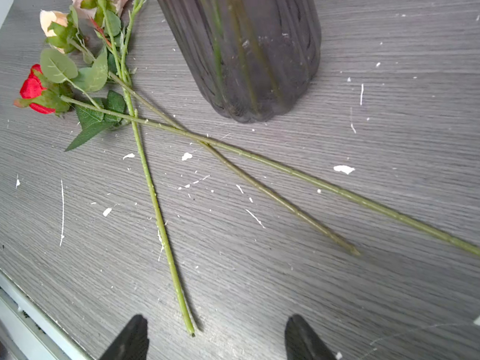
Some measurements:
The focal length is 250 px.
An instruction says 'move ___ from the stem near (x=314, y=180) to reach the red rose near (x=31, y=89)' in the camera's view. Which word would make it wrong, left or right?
right
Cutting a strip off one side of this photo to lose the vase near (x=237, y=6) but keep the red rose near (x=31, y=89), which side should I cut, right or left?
right
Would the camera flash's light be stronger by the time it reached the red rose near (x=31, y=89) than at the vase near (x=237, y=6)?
no
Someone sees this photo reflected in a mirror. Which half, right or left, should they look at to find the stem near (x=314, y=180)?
left
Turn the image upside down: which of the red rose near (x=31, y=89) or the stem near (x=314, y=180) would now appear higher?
the stem
